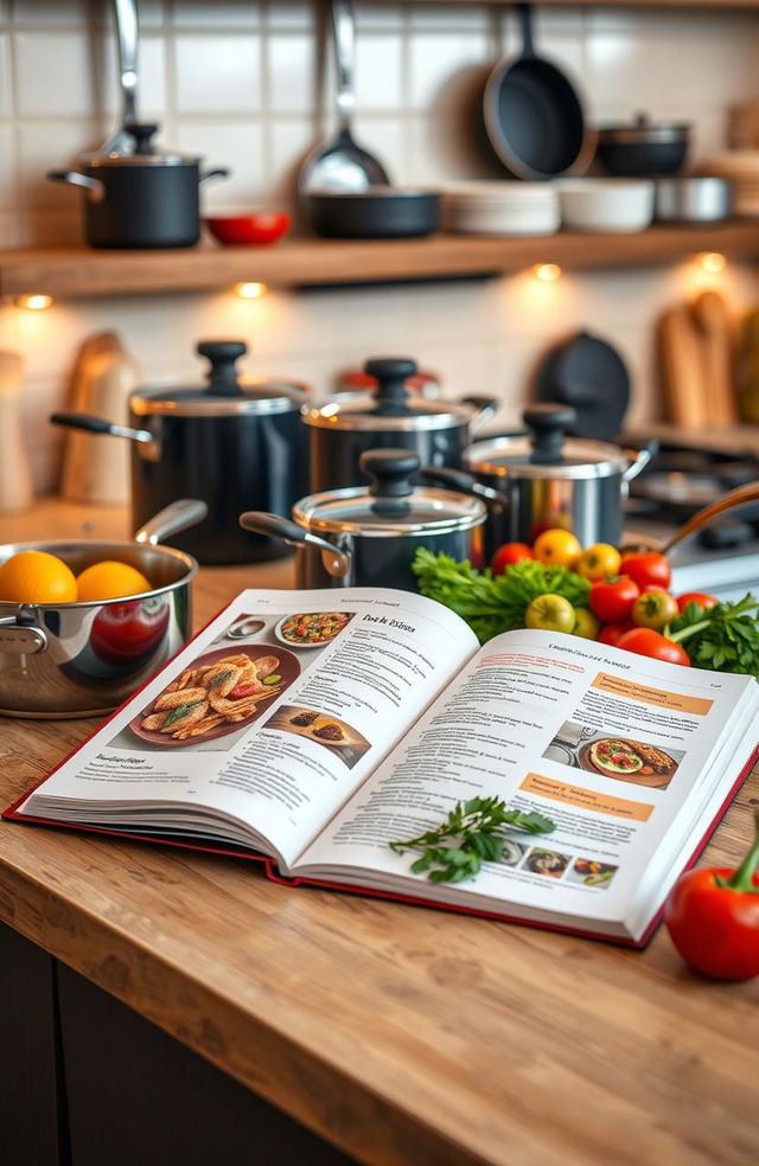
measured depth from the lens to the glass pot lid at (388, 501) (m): 2.1
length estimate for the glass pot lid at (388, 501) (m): 0.2
